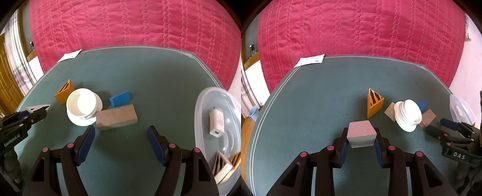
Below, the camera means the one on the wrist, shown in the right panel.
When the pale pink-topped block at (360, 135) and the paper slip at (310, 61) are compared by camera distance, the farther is the paper slip.
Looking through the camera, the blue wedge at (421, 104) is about 186 millimeters away.
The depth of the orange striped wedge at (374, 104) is 157 millimeters.
